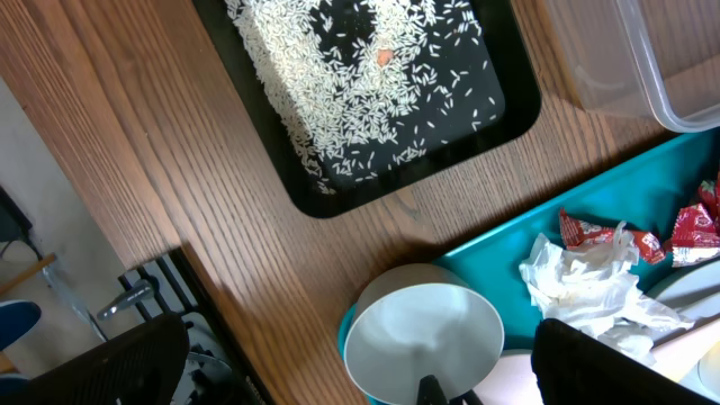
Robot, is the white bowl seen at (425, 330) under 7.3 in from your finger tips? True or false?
false
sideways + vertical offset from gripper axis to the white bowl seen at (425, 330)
2.3 in right, 6.7 in down
